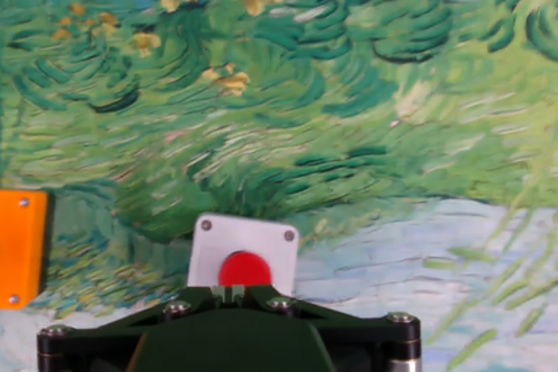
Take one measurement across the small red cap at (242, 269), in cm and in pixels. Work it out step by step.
Real size ≈ 3.0 cm
Edges: (222, 269), (269, 269)
Size in pixels = 269 - 222 = 47 px
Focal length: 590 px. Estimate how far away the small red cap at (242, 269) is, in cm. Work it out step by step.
Distance = focal length * real size / size in pixels = 590 * 3.0 / 47 = 37.7 cm
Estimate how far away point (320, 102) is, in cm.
48.5
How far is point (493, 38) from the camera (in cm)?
49.6
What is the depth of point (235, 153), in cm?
47.9
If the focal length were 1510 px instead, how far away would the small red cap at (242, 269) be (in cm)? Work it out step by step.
Distance = focal length * real size / size in pixels = 1510 * 3.0 / 47 = 96.4 cm
